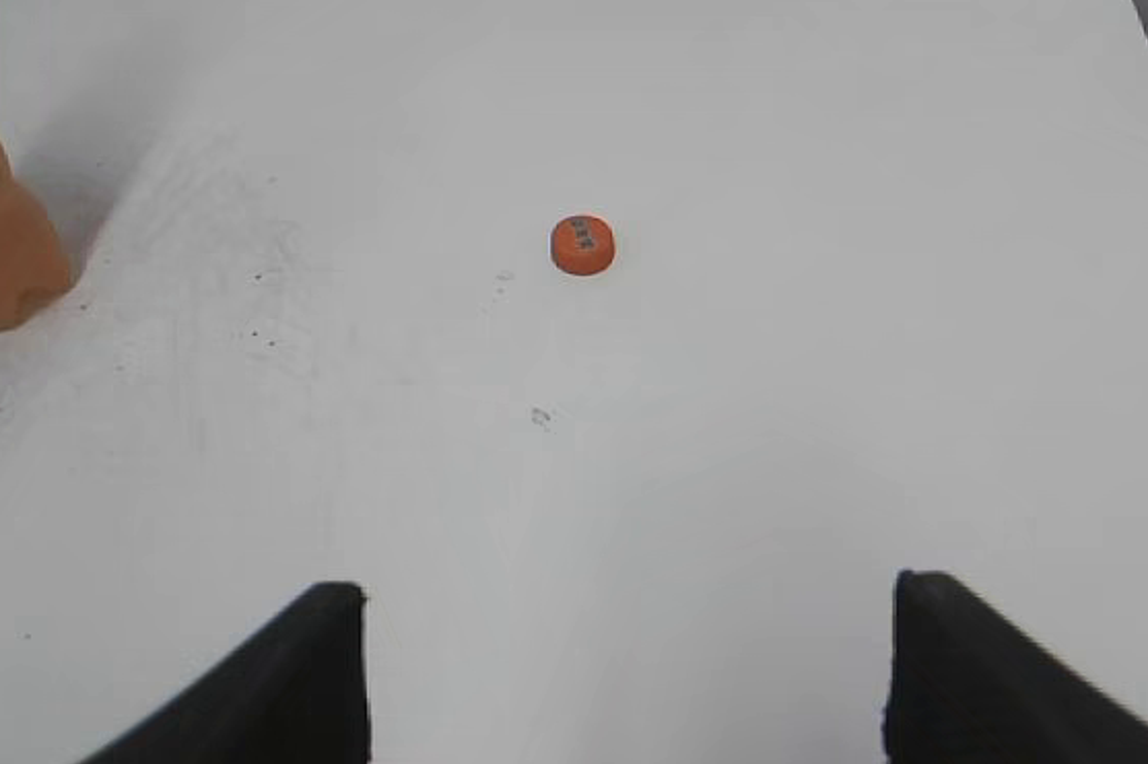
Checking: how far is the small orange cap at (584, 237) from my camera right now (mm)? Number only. 460
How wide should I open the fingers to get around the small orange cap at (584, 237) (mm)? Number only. 28
